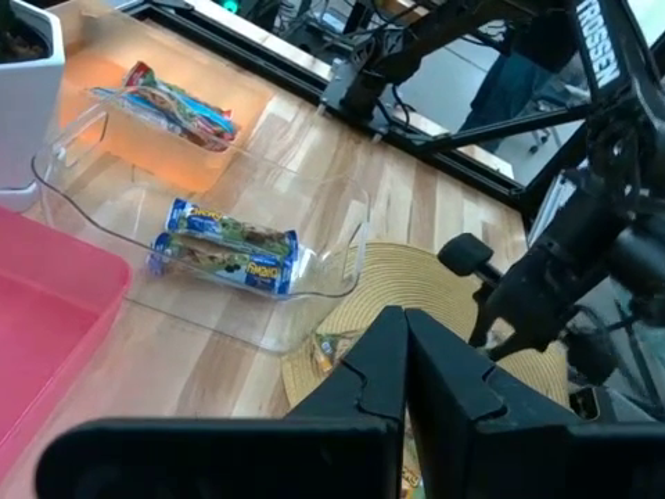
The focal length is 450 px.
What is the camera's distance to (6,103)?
0.354m

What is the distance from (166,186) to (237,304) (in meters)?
0.167

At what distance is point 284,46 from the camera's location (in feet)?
2.926

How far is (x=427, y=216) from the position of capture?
2.276 feet

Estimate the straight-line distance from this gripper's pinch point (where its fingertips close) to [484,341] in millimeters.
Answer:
373

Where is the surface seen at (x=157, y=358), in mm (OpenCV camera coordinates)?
(-141, 88, 373)

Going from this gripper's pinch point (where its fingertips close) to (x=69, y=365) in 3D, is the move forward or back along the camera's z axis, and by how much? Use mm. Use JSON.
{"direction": "forward", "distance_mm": 211}

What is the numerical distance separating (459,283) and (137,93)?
463 mm

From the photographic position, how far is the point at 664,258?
316 millimetres

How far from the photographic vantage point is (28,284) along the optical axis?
37.2 cm

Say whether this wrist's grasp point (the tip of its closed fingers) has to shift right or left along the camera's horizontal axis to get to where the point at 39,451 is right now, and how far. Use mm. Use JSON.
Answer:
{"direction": "left", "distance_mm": 206}

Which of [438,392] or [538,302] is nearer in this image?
[438,392]

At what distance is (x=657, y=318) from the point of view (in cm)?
32.0

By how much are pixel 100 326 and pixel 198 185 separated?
0.220 m

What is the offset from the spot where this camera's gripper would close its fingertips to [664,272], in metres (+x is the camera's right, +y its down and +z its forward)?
(0.228, -0.003, 0.204)

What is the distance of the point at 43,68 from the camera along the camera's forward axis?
35.8 centimetres

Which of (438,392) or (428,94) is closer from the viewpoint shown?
(438,392)

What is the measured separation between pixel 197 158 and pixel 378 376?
479 mm

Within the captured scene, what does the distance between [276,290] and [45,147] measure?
9.53 inches

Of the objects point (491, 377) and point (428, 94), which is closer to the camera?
point (491, 377)

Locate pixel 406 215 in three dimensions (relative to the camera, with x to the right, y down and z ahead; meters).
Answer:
(0.113, -0.051, 0.674)

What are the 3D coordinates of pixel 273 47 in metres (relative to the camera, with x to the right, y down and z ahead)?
(-0.110, -0.382, 0.862)

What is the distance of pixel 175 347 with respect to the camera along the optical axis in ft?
1.265

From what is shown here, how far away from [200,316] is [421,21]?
49.5 cm

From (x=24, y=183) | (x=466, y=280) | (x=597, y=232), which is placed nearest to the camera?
(x=597, y=232)

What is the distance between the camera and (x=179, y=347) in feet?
1.270

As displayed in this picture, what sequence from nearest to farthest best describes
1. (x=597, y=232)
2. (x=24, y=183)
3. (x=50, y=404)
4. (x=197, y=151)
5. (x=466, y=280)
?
(x=50, y=404) → (x=597, y=232) → (x=24, y=183) → (x=197, y=151) → (x=466, y=280)
